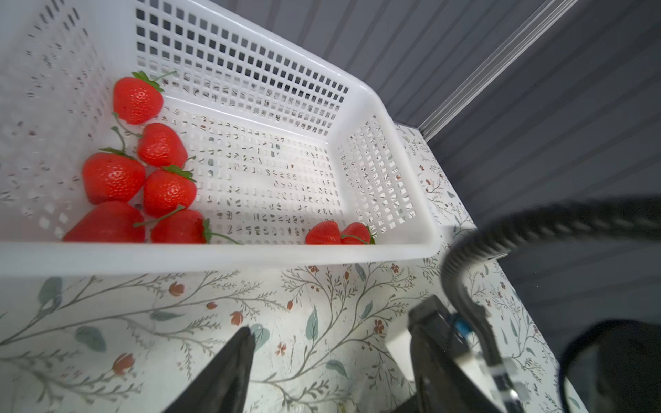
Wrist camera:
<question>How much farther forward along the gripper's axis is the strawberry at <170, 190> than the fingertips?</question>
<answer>~12.3 cm.</answer>
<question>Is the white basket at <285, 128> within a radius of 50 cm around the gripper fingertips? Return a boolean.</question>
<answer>True</answer>
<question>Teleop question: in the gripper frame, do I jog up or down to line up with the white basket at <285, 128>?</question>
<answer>Up.</answer>
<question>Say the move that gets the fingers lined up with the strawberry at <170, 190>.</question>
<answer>Left 13.8 cm / up 0.9 cm.</answer>
